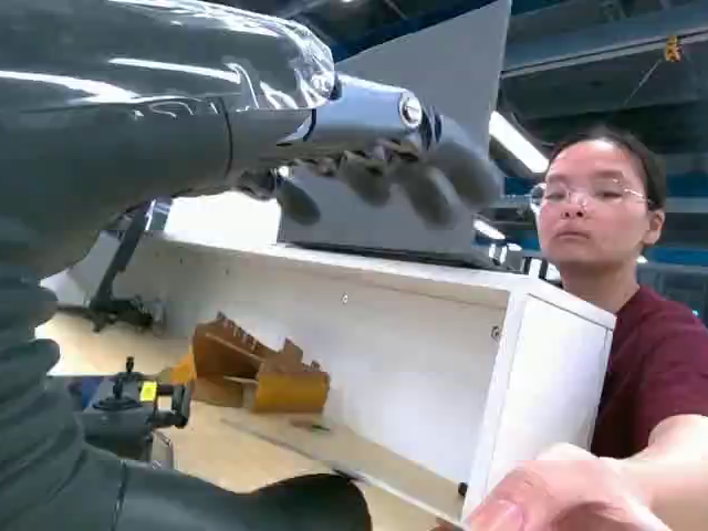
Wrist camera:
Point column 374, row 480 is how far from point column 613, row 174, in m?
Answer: Point column 613, row 174 and point column 374, row 480 are 0.463 m apart.
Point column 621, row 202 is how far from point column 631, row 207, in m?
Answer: Point column 631, row 207 and point column 621, row 202 are 0.014 m apart.
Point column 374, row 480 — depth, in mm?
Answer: Point column 374, row 480 lies at roughly 520 mm from the camera.
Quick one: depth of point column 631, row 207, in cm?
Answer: From the viewpoint of this photo, point column 631, row 207 is 56.5 cm away.
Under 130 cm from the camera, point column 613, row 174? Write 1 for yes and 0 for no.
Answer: 1
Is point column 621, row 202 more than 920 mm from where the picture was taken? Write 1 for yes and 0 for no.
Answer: 0
